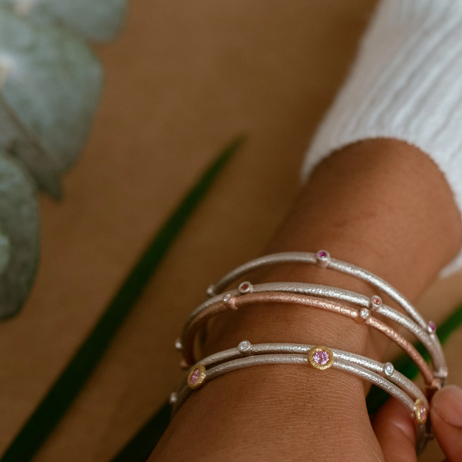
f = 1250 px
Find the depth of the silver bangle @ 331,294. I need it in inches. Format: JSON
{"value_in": 12.6}
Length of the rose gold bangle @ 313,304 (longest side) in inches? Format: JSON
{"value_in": 2.5}
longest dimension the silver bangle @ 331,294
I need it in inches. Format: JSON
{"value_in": 2.4}
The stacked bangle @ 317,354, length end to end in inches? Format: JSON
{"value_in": 2.6}
